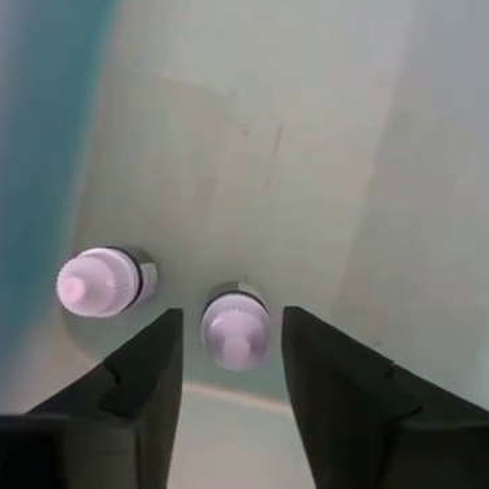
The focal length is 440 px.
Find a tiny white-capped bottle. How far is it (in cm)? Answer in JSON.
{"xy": [106, 279], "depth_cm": 10.2}
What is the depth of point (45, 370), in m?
0.145
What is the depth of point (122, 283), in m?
0.107
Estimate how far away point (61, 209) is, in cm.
14.0
